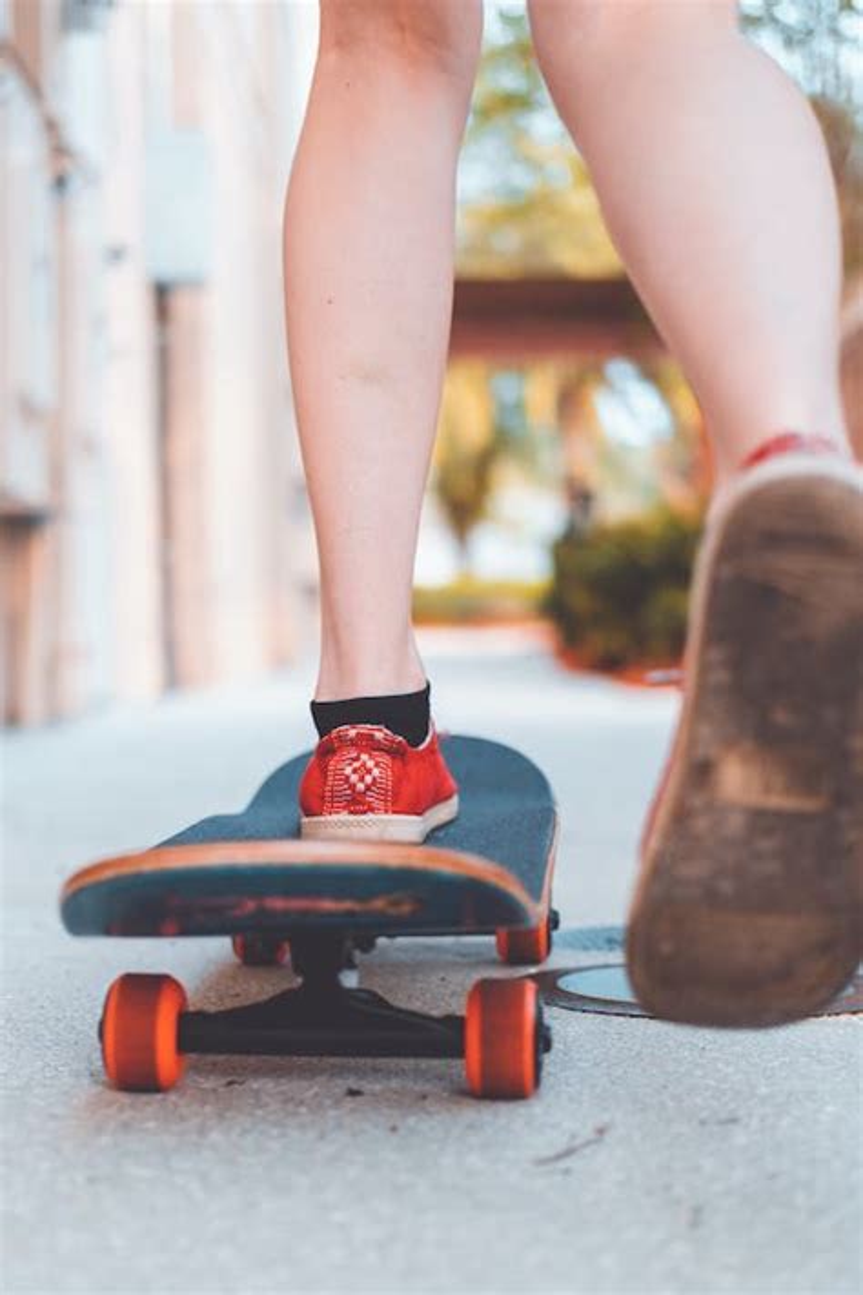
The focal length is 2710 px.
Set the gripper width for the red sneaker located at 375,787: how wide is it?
~8cm

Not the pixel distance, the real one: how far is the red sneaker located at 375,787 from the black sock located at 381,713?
~5cm

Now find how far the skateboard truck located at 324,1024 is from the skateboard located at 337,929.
~6cm

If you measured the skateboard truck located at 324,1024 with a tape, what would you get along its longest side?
~22cm

